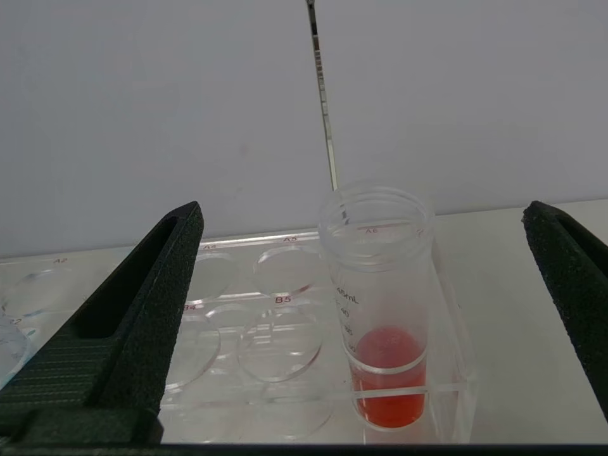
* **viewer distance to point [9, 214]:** 12.8 inches
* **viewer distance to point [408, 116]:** 10.4 inches
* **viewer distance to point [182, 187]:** 11.9 inches
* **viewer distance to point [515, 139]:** 10.7 inches
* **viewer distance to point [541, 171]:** 11.4 inches
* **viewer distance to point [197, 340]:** 9.9 inches
